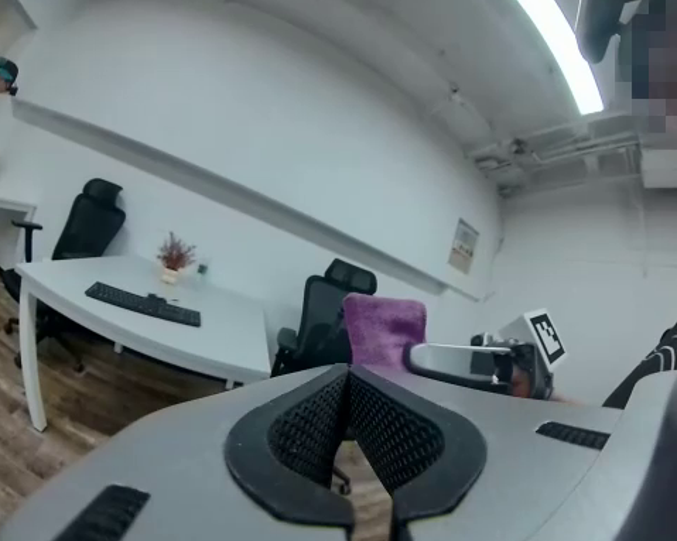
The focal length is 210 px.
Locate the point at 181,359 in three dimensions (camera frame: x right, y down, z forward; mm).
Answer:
(-459, 264, 522)

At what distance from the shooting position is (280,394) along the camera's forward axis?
7.8 centimetres

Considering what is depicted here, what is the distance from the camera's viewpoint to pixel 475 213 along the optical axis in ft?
7.200

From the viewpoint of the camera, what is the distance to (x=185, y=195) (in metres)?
1.264

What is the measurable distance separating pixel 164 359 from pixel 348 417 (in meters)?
0.683

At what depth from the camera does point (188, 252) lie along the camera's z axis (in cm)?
104.0

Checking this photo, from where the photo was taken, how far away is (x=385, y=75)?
5.053ft

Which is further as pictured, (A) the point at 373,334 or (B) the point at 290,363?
(B) the point at 290,363

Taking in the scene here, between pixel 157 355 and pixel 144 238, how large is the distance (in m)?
1.154

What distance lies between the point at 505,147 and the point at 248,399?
2.709 m

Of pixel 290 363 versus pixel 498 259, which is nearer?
pixel 290 363

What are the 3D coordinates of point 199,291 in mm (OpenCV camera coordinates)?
(-809, 129, 1124)

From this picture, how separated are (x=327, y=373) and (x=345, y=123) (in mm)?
1868

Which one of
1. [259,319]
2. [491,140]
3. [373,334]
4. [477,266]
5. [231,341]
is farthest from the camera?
[477,266]

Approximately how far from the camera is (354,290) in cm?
134.3

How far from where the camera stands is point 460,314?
2297mm

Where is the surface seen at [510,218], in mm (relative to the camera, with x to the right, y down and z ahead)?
(2306, -685, 2336)

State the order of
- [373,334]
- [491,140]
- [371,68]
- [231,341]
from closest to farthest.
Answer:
1. [373,334]
2. [231,341]
3. [371,68]
4. [491,140]

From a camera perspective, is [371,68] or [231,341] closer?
[231,341]

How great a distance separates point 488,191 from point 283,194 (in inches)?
99.22

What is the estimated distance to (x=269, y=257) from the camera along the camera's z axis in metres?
1.539

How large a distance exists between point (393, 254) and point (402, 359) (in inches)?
65.76

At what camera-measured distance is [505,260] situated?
7.463ft
